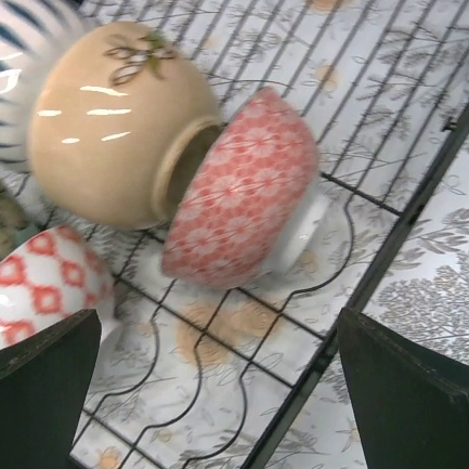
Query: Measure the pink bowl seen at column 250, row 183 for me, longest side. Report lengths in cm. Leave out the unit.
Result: 10
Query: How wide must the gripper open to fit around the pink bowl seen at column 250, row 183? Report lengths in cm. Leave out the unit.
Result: 5
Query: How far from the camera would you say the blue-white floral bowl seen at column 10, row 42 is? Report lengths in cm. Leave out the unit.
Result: 22
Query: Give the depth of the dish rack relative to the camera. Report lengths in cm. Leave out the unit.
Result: 29
